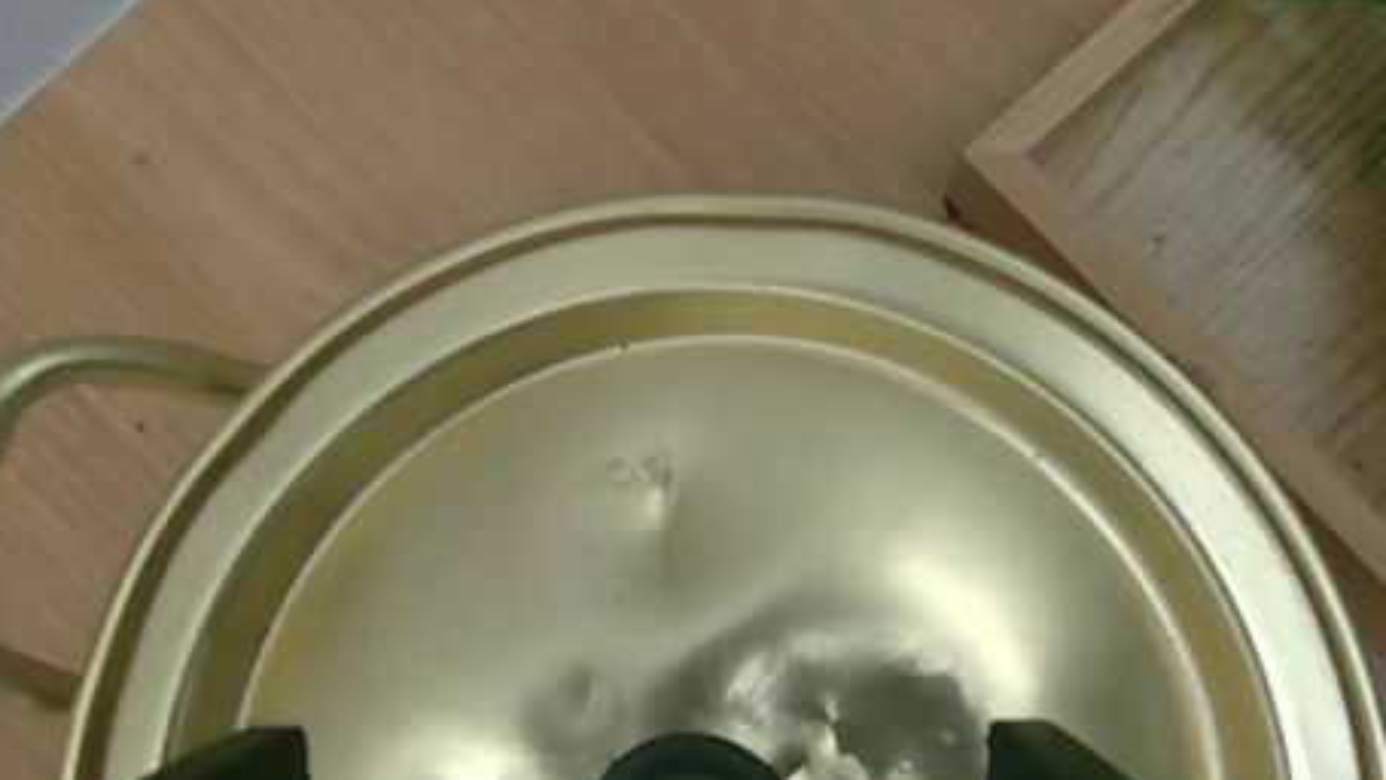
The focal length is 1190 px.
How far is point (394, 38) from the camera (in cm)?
24.3
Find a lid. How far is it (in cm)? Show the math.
Pixel: (802, 482)
Endpoints: (80, 705), (1372, 705)
Apparent span = 1372 - 80 = 1292 px
True span ≈ 16.6 cm
Distance = focal length * true span / apparent span = 1190 * 16.6 / 1292 = 15.3 cm
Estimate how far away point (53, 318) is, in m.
0.240
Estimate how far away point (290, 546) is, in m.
0.161
